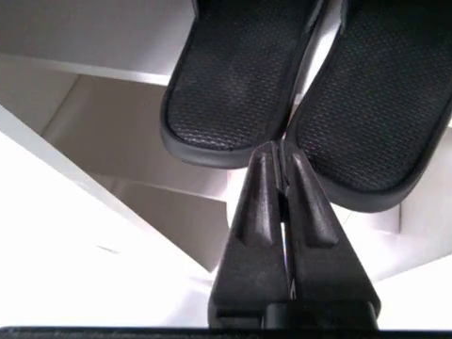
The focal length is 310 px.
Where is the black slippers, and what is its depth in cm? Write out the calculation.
Position in the image: (237, 85)
Edges: (181, 56), (293, 94)
Size in the image = sqrt((293 - 181)^2 + (94 - 56)^2) = 118 px
True size: about 8.3 cm
Distance from the camera = focal length * true size / size in the image = 310 * 8.3 / 118 = 21.8 cm
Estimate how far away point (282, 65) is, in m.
0.21
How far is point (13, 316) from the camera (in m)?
0.76
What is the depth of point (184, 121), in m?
0.20
